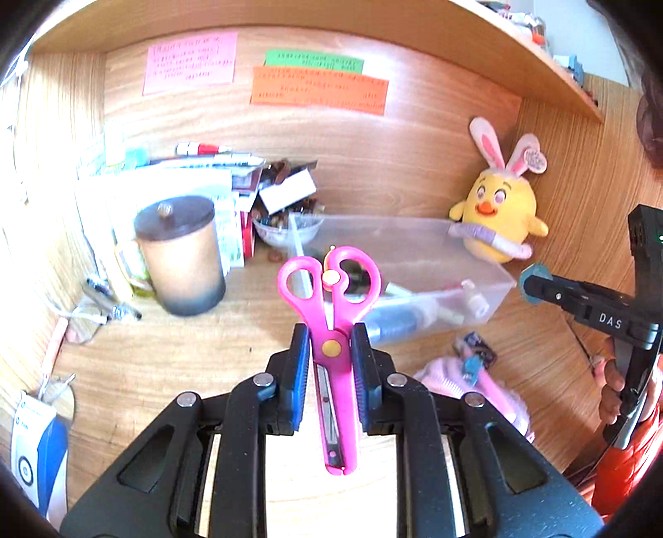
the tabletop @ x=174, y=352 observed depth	21 cm
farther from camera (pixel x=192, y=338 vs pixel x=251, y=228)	pixel x=251, y=228
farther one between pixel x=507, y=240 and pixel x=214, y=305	pixel x=507, y=240
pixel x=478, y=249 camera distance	32 cm
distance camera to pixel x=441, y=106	35 cm
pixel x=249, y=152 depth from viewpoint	35 cm
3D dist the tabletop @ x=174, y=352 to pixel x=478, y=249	40 cm
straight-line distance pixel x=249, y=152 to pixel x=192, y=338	28 cm
